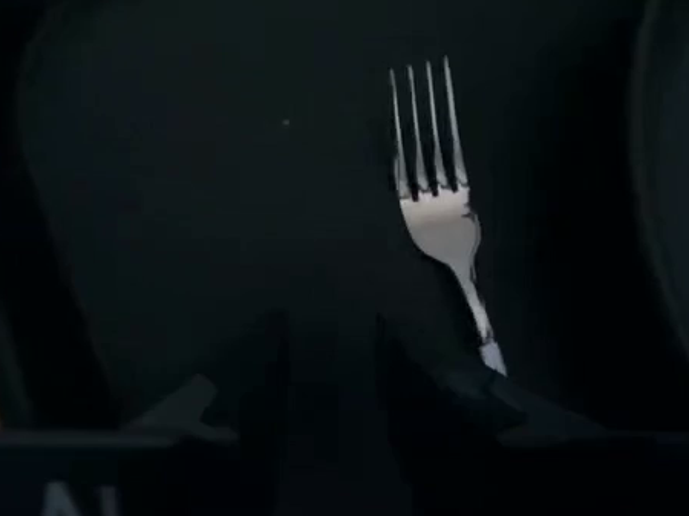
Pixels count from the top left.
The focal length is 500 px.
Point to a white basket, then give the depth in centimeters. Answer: Not in view
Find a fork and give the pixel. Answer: 431,169
